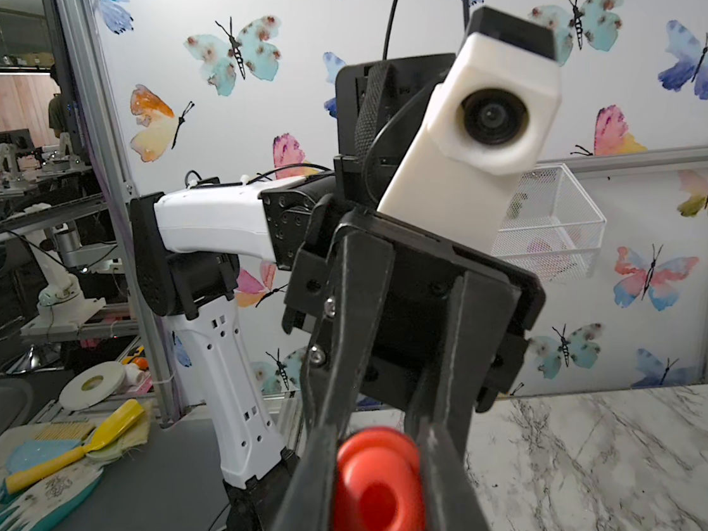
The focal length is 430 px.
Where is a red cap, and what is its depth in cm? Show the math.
Position in the image: (379, 492)
Edge pixels: (335, 499), (422, 499)
Apparent size = 422 − 335 = 87 px
True size ≈ 1.5 cm
Distance = focal length × true size ÷ apparent size = 430 × 1.5 ÷ 87 = 7.4 cm
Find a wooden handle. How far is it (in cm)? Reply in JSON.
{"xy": [28, 476], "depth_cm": 65.8}
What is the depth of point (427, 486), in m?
0.078
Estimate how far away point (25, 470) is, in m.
0.672
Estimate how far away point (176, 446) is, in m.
0.734
